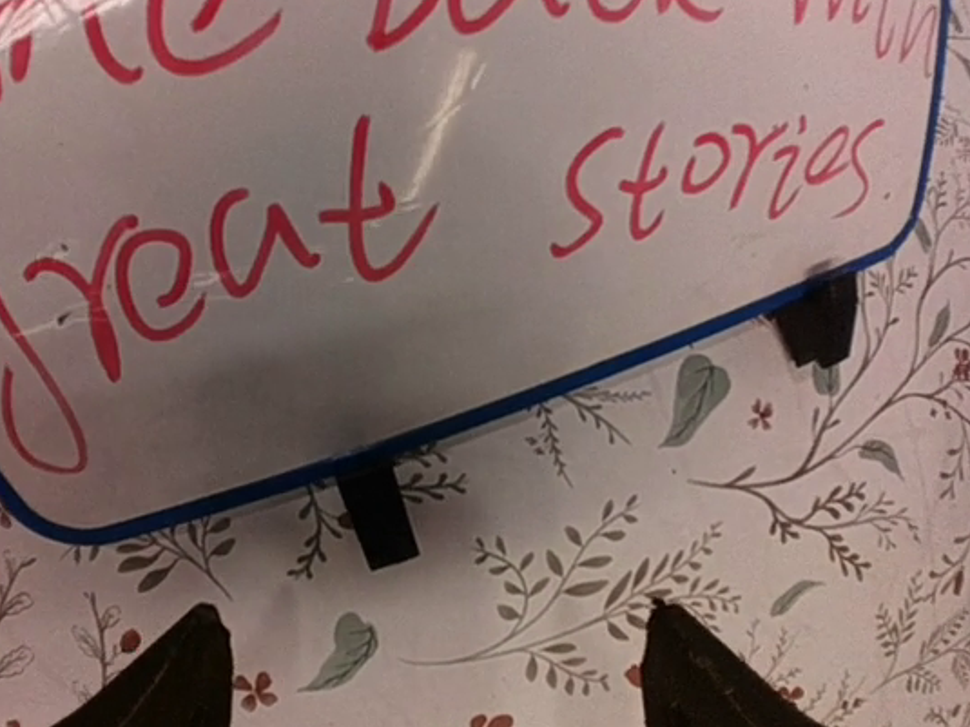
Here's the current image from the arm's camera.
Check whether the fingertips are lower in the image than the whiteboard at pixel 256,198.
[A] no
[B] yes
[B] yes
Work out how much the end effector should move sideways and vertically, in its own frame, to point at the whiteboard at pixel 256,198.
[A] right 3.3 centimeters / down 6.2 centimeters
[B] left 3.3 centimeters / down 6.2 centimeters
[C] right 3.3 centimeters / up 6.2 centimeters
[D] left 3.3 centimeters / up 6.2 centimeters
[D] left 3.3 centimeters / up 6.2 centimeters
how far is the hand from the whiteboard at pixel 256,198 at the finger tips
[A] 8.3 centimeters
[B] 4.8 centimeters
[A] 8.3 centimeters
